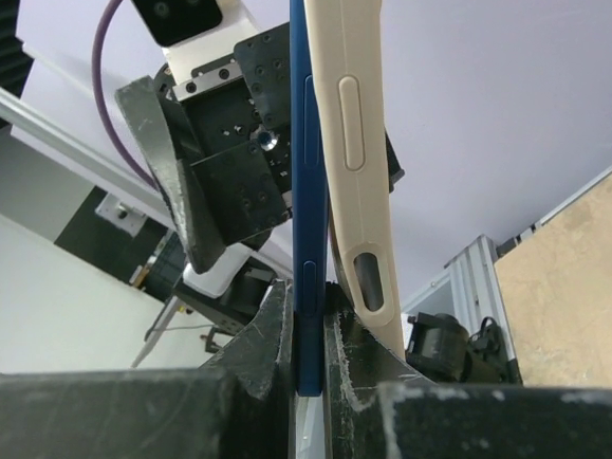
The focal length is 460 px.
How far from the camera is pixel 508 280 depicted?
2.270 feet

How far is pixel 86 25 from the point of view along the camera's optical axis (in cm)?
79.0

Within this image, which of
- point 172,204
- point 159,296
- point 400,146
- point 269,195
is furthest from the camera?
point 159,296

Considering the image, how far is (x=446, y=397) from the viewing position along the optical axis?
3.3 cm

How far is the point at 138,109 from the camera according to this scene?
234 millimetres

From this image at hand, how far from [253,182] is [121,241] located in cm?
108.0

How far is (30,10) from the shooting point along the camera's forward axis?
2.624ft

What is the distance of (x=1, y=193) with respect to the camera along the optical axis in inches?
113.75

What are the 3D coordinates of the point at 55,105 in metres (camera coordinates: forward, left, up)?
(0.916, 0.498, 0.246)

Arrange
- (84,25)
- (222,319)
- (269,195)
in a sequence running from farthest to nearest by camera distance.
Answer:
(84,25) > (222,319) > (269,195)

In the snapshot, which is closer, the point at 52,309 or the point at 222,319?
the point at 222,319

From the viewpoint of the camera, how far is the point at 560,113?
0.654 metres

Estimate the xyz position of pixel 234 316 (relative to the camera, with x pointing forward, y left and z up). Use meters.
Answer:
(0.581, 0.091, -0.110)

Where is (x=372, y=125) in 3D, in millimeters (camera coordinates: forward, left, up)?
(84, -12, 19)

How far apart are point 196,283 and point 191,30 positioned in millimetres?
352

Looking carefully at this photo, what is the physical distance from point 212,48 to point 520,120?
0.556 metres

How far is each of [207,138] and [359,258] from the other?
0.630ft

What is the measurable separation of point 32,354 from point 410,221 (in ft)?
7.827

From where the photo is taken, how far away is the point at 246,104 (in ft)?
0.874

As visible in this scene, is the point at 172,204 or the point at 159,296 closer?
the point at 172,204

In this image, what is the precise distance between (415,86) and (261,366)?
656 mm

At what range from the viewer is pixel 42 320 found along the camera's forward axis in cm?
255.7

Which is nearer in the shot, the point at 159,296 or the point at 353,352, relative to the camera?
the point at 353,352
